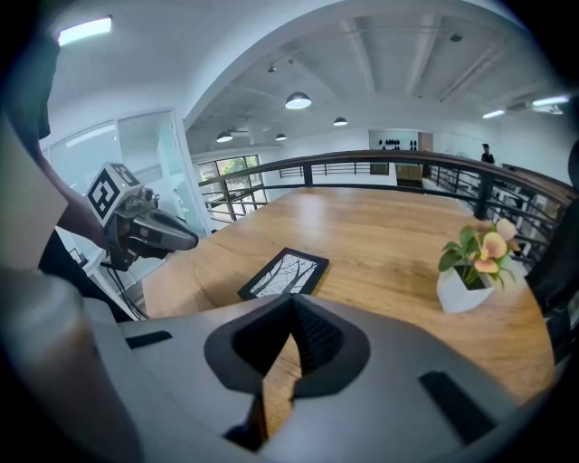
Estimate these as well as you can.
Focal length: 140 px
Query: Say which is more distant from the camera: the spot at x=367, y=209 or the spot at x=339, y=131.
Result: the spot at x=339, y=131
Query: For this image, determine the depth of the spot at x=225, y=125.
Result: around 362 cm
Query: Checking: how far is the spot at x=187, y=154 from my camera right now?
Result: around 181 cm
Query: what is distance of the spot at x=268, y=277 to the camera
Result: around 26 cm
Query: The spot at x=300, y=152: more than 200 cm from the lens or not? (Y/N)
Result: Y
